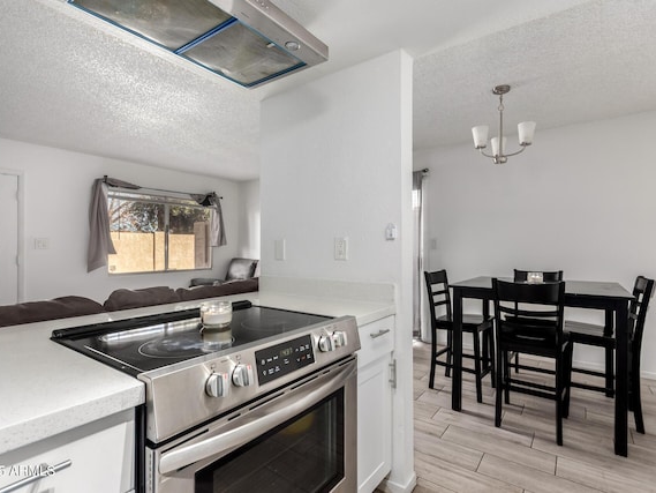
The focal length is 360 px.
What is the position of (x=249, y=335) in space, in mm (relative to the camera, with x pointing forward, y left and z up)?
(1166, 253, -289)

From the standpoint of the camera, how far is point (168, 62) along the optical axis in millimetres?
2207

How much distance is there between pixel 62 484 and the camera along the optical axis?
2.20 feet

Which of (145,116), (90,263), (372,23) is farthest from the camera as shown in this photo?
(90,263)

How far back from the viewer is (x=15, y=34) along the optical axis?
188cm

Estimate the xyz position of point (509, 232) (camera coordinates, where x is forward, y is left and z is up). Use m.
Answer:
(3.61, -1.88, 0.14)

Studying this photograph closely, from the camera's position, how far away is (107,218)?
474 cm

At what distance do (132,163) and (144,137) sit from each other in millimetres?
1482

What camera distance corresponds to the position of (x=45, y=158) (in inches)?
169

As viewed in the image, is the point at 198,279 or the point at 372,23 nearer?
the point at 372,23

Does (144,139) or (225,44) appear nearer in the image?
(225,44)

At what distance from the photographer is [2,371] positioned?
0.84 metres

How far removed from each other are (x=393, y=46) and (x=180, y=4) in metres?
1.05

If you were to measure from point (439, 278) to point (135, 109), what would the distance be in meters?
2.89

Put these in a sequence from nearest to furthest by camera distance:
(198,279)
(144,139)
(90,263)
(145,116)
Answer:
(145,116)
(144,139)
(90,263)
(198,279)

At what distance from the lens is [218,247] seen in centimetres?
619

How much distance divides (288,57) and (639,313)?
247cm

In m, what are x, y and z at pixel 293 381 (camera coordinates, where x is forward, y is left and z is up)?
(1.09, 0.10, -0.41)

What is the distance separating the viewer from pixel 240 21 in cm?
109

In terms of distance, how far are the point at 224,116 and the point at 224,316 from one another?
94.4 inches

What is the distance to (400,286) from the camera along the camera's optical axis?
1698 mm

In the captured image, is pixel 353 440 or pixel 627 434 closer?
pixel 353 440

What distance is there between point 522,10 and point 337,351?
1616 millimetres
